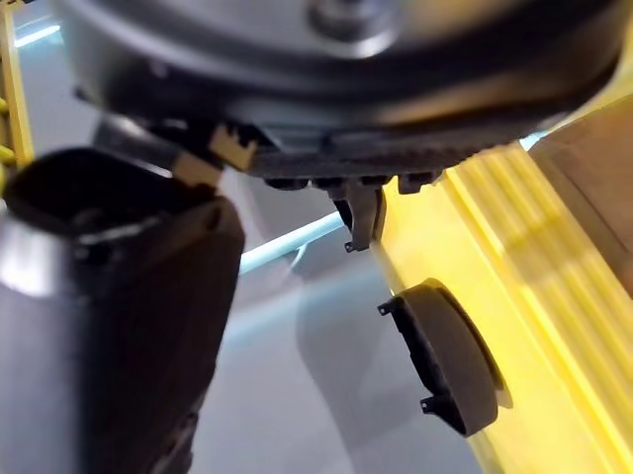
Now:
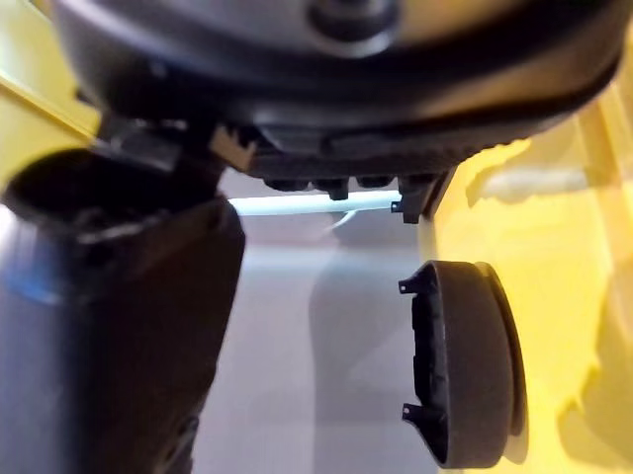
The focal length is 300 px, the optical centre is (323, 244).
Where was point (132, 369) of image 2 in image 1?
on the gripper
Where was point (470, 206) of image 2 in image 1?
[403, 249]
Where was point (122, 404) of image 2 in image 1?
on the gripper
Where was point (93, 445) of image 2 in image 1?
on the gripper
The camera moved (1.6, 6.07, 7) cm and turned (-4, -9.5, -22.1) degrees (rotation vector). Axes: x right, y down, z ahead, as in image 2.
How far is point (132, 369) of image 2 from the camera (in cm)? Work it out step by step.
Match in image 1: it moves with the camera, so can't triangulate
Depth by eye ≈ 4.8 cm
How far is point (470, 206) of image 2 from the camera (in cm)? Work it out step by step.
Match in image 1: (403, 249)
Lens distortion: small
Without the rotation = (403, 249) rotated by (4, 9.5, 22.1) degrees = (453, 270)
Shift in y = 270 - 206 = 64 px
Pixels from centre = 270 - 244 = 26 px
Depth = (focal length * move down - pixels from centre * move ahead) / shift = (300 * 6.07 - 26 * 7) / 64 = (1821 - 182) / 64 = 1639 / 64 = 25.6 cm
